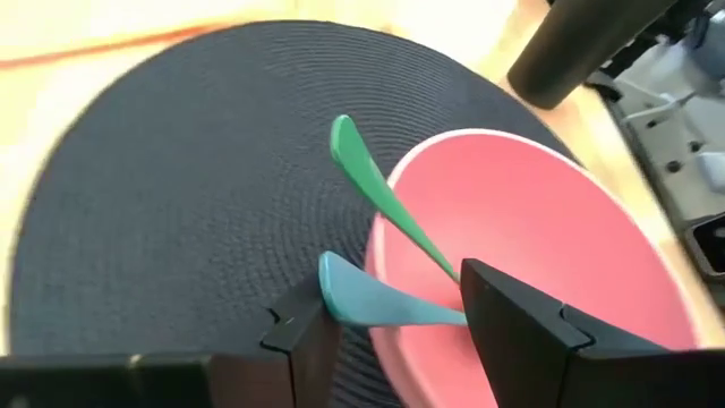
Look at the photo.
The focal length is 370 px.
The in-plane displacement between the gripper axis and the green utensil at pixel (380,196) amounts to 0.005 m left and 0.016 m up.
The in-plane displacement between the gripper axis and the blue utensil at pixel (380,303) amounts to 0.006 m left and 0.004 m down.
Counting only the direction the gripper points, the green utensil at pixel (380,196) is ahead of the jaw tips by 0.023 m.
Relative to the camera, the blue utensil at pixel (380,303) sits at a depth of 0.100 m.
